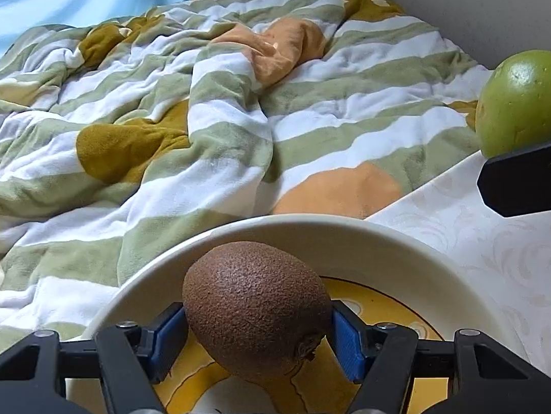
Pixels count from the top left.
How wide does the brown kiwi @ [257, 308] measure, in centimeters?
4.6 cm.

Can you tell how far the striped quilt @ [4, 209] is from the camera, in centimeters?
45.5 cm.

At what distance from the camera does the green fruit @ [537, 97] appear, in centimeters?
7.8 cm.

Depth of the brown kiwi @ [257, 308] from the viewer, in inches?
4.7 in.

